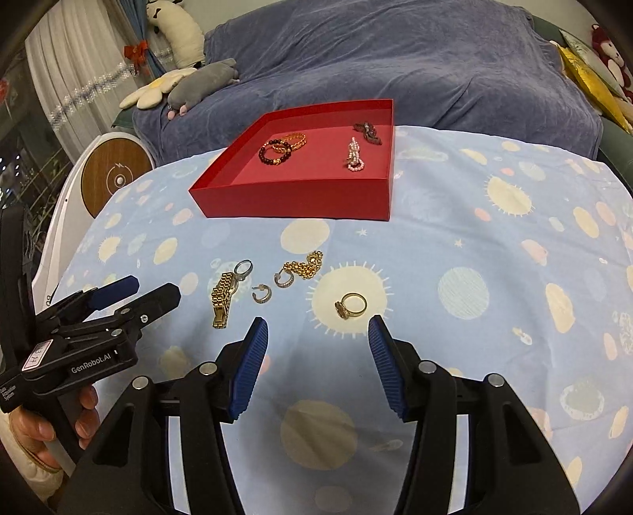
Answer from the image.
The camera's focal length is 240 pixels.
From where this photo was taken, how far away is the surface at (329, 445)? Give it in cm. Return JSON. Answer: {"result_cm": 12.4}
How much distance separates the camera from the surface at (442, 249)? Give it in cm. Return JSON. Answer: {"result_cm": 19.8}
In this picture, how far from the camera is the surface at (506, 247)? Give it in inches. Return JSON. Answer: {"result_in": 7.0}
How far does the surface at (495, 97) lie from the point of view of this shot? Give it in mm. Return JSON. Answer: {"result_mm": 512}
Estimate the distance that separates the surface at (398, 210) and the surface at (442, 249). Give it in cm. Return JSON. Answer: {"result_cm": 6.4}
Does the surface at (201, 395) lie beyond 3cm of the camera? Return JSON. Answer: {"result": true}
